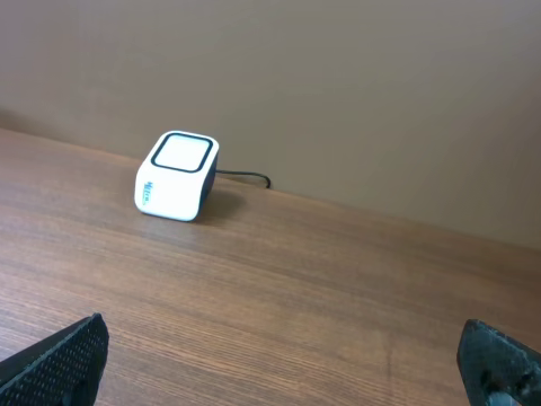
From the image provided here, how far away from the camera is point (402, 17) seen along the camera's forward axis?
19.53 inches

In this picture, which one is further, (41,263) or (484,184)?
(484,184)

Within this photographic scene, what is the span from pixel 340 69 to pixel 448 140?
0.197 m

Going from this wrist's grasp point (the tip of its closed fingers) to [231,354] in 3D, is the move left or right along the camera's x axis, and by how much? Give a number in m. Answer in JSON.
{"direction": "left", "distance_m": 0.036}

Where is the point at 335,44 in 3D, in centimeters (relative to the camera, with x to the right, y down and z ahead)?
(9.5, -23.2, 53.0)

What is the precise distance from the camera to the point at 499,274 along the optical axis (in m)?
0.498

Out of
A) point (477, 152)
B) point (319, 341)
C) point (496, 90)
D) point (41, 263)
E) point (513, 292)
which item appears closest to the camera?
point (319, 341)

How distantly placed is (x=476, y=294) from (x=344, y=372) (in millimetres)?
237

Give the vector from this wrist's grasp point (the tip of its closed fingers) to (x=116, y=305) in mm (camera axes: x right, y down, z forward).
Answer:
(-147, 61, 252)

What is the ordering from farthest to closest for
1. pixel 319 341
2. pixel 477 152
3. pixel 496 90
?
pixel 477 152 > pixel 496 90 > pixel 319 341

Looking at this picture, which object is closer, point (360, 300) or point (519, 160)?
point (360, 300)

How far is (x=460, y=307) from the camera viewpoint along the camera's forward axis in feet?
1.373

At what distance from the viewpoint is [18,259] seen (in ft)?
1.262

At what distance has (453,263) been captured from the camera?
507 mm

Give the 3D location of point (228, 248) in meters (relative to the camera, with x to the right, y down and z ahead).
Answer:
(-0.052, 0.057, 0.460)

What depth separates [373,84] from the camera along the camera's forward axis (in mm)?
540

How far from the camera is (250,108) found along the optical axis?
0.599 metres

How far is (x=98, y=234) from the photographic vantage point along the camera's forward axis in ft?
1.467

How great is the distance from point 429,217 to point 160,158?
44.0 centimetres

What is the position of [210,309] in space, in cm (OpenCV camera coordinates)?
(-5.8, 10.4, 36.0)

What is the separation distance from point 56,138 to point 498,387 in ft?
2.597

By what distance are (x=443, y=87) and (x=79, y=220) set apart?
53.1cm

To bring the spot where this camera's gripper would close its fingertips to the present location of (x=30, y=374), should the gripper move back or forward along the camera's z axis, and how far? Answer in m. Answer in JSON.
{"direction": "back", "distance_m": 0.026}

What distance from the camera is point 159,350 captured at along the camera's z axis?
309 mm

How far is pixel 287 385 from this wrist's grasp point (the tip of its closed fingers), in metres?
0.231

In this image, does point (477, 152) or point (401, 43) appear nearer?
point (401, 43)

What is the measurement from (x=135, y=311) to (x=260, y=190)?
332 millimetres
